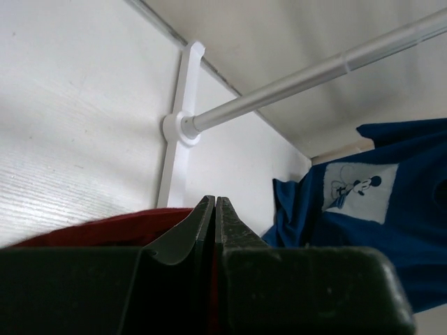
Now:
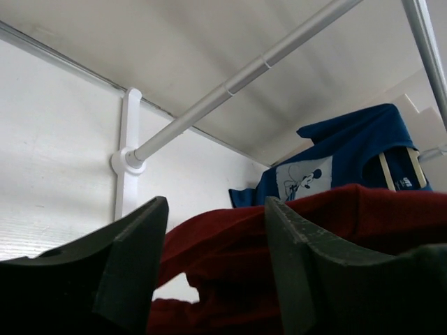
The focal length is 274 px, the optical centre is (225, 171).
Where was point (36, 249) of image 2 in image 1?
[69, 221]
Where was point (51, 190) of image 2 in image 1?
[93, 149]
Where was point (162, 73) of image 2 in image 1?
[232, 30]
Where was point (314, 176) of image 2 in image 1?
[371, 184]
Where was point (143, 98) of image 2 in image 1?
[203, 56]
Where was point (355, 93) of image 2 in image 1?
[436, 97]
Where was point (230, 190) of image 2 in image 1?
[274, 179]
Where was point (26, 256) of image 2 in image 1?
[58, 228]
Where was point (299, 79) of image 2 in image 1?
[382, 69]
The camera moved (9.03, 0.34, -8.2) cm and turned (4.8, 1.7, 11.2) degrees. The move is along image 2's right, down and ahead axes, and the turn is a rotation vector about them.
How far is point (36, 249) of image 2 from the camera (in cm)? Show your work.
In image 1: (69, 221)
Lens distortion: small
Corrected for the turn = (69, 221) rotated by (-4.8, -1.7, -11.2) degrees = (70, 278)
Shift in x = 70 - 36 = 34 px
Pixels from centre = 70 - 225 = -155 px
Depth = (focal length * move right - pixels from centre * move ahead) / shift = (274 * 9.03 - (-155) * (-8.2)) / 34 = (2474.22 - 1271) / 34 = 1203.22 / 34 = 35.4 cm
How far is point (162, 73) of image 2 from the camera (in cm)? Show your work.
In image 1: (232, 30)
Lens distortion: small
Corrected for the turn = (232, 30) rotated by (-4.8, -1.7, -11.2) degrees = (199, 60)
Shift in x = 199 - 162 = 37 px
Pixels from centre = 199 - 225 = -26 px
Depth = (focal length * move right - pixels from centre * move ahead) / shift = (274 * 9.03 - (-26) * (-8.2)) / 37 = (2474.22 - 213.2) / 37 = 2261.02 / 37 = 61.1 cm
